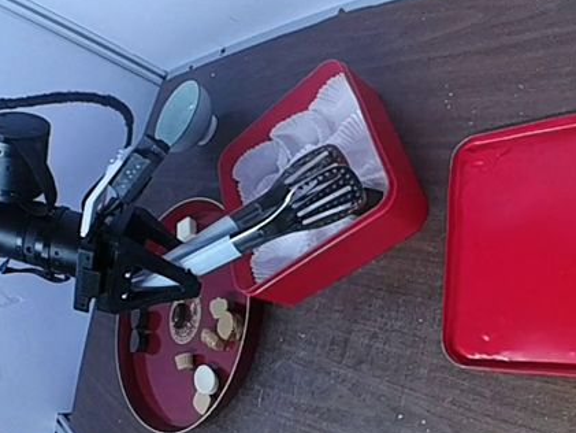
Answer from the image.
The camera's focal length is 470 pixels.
[INFO] the spot at [568, 413] depth (from camera): 0.25 m
[INFO] farther target (the spot at [166, 6], the spot at [498, 258]): The spot at [166, 6]
[INFO] camera-to-spot at [545, 141] distance: 0.32 m
[INFO] the spot at [33, 191] range from camera: 0.34 m
[INFO] the spot at [141, 237] depth estimate: 0.40 m
